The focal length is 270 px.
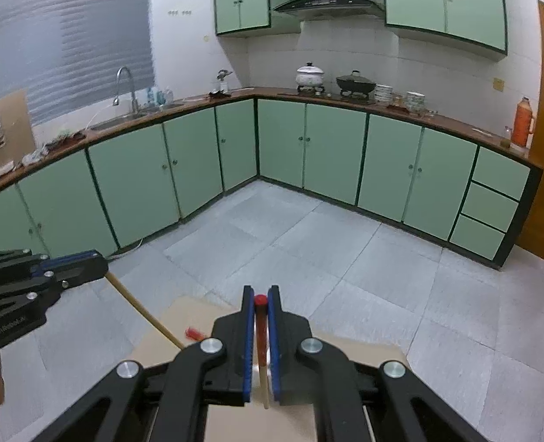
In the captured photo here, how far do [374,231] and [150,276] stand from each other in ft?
4.824

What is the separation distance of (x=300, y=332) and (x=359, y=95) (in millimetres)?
2057

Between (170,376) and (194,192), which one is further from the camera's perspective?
(194,192)

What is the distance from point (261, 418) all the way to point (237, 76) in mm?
2762

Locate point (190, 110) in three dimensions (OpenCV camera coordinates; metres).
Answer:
(-0.526, -0.726, 1.587)

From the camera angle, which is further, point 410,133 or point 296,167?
point 296,167

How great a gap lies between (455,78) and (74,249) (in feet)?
9.111

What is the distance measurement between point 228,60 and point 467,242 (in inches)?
101.20

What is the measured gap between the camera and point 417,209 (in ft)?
5.276

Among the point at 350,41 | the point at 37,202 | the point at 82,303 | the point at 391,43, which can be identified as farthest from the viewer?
the point at 350,41

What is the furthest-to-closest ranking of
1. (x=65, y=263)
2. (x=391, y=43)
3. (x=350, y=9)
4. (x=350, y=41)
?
(x=350, y=41) → (x=391, y=43) → (x=350, y=9) → (x=65, y=263)

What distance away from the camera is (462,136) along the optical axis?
1203mm

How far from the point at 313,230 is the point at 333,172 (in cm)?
47.6

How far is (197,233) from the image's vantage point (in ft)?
5.778

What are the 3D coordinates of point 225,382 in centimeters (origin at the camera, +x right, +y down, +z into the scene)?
(-1.3, 4.5, 6.5)

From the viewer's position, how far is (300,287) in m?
1.359

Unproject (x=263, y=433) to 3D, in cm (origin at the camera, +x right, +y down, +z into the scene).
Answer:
(-1.1, 38.5, 37.3)

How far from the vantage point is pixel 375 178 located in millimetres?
1715

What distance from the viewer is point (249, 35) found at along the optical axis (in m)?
2.128

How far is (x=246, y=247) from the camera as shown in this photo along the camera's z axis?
1.633 meters

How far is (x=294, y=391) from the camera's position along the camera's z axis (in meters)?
0.064

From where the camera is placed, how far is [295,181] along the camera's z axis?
2180 mm

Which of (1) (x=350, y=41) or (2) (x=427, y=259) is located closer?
(2) (x=427, y=259)
